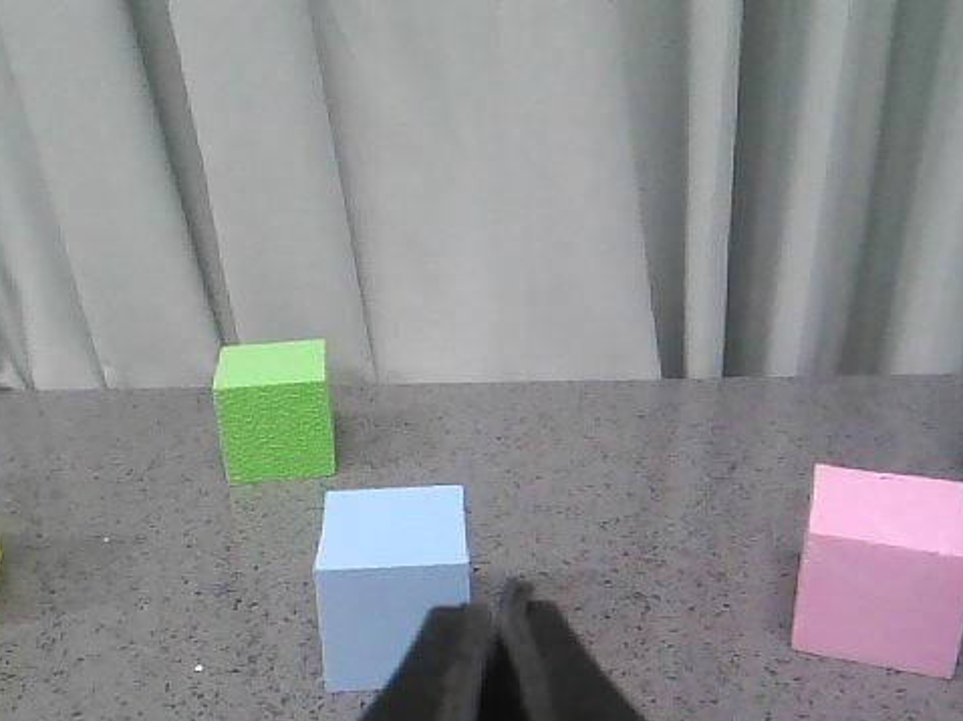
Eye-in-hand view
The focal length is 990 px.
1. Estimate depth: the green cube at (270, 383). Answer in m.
The camera is 0.536 m from the green cube at (270, 383).
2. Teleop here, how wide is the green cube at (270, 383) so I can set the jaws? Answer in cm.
It measures about 5.9 cm.
